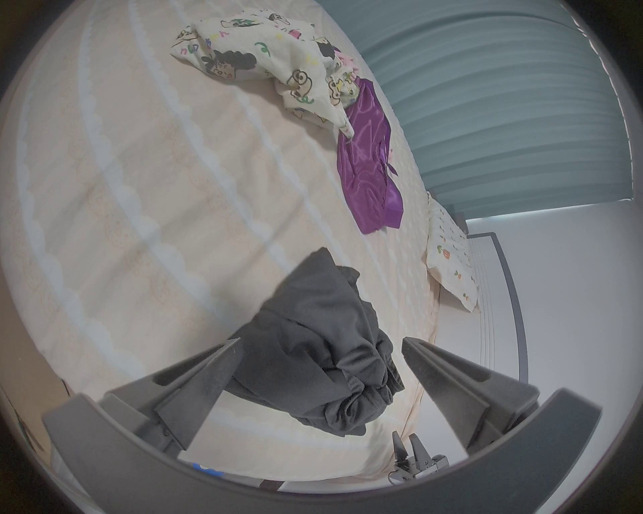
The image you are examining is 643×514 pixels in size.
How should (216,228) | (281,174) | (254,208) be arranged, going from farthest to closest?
(281,174) > (254,208) > (216,228)

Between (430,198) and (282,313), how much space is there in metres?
1.229

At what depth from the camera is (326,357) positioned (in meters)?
0.159

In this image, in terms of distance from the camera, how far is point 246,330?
132 millimetres

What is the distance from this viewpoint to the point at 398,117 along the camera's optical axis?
106.2 cm

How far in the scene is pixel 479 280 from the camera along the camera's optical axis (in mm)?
752

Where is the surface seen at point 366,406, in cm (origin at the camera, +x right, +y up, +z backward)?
(5.6, -18.2, -16.8)

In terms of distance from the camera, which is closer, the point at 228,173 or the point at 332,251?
the point at 228,173

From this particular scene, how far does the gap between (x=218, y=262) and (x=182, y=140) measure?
113 millimetres

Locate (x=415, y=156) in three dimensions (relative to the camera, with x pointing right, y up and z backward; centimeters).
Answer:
(78.3, 83.6, -120.4)

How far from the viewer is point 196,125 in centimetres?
11.4

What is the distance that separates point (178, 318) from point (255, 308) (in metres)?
0.065

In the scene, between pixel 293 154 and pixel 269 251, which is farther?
pixel 293 154

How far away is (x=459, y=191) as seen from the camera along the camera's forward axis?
120.1cm

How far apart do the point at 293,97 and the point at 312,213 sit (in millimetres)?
152

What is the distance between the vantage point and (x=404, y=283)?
0.447 meters

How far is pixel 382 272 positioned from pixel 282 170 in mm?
271

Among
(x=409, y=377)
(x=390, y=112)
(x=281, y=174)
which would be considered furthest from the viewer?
(x=390, y=112)

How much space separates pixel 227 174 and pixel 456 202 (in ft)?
5.842

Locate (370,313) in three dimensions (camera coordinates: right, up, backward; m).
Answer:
(0.079, -0.090, -0.265)

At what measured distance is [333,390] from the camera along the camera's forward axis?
13.3cm

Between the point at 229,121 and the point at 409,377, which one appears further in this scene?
the point at 409,377

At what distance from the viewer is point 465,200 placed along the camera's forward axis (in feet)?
3.990
